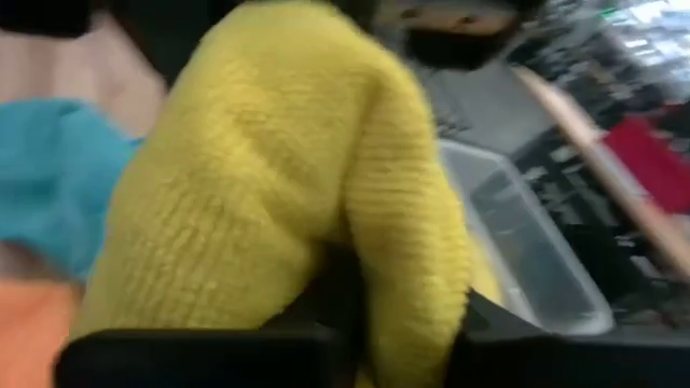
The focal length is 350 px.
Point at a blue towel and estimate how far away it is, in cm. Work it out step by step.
Location: (66, 150)
Endpoints: (26, 246), (76, 102)
Span in pixels = sqrt((76 - 26)^2 + (246 - 102)^2) = 152 px
Physical span ≈ 11.8 cm
Depth = focal length * physical span / span in pixels = 350 * 11.8 / 152 = 27.2 cm
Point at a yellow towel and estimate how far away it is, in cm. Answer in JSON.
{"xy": [284, 165], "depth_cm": 6.9}
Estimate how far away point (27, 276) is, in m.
0.249
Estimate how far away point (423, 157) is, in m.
0.066
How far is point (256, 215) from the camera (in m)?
0.069
